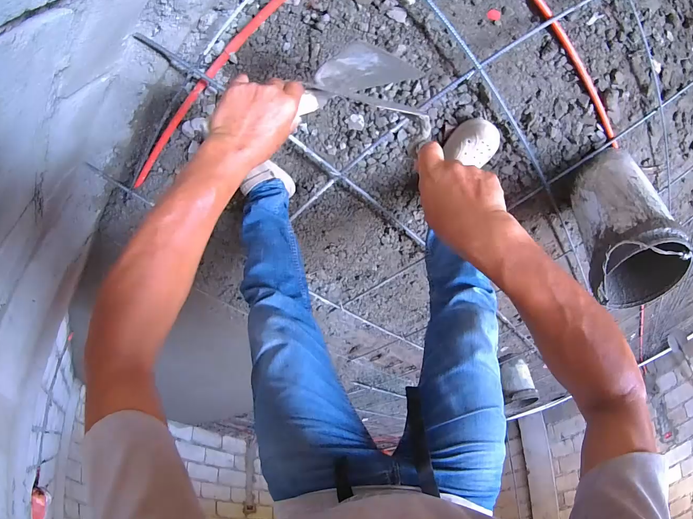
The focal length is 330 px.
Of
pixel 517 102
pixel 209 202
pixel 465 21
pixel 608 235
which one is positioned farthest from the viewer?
pixel 517 102

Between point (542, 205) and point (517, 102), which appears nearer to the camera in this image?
point (517, 102)

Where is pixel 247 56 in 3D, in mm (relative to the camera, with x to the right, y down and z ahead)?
(-217, -426, 566)

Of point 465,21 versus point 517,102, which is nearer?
point 465,21

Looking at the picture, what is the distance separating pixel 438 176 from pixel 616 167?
2.265 feet

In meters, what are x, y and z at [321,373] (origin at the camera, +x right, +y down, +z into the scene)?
(-0.044, 0.192, 0.524)

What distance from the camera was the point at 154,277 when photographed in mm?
236

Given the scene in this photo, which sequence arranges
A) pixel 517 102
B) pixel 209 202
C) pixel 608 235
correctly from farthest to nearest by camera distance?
pixel 517 102, pixel 608 235, pixel 209 202

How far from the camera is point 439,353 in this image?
0.514 meters

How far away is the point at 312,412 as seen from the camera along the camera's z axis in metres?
0.465

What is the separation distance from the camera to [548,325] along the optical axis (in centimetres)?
24.8

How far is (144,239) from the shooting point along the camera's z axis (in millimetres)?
238

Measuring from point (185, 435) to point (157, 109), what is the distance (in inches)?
136.53

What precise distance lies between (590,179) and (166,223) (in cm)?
91.6

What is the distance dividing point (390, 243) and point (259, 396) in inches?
25.64

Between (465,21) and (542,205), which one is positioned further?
(542,205)

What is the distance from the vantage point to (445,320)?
1.754ft

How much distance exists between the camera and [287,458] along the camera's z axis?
420 millimetres

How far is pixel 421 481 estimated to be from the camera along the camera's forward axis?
380 mm

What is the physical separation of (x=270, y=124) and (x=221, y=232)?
65.4cm

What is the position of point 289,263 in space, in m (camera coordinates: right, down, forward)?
(-0.118, 0.009, 0.659)

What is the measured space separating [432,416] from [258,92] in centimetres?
49.4

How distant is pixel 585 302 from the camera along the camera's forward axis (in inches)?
9.14
